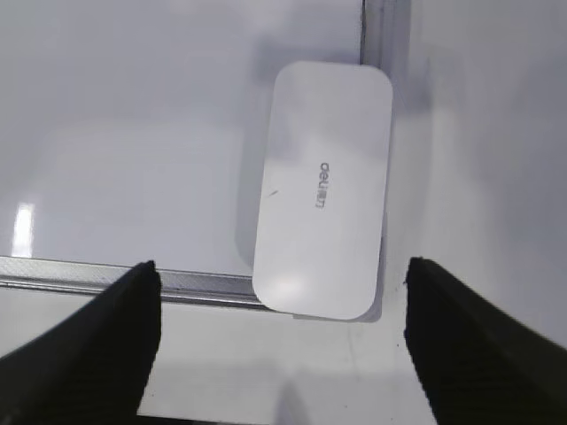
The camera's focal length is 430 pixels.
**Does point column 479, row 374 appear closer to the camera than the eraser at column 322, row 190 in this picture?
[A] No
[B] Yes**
B

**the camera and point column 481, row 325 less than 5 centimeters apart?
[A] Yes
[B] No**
B

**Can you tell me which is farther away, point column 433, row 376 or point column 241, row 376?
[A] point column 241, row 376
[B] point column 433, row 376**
A

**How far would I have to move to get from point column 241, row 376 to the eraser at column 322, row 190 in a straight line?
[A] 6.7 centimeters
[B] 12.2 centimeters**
B

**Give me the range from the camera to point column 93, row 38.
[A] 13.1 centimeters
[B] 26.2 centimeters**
B

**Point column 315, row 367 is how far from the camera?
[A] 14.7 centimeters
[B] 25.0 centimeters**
B

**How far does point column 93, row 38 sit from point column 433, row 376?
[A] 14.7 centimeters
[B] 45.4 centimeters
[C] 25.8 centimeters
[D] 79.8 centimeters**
C

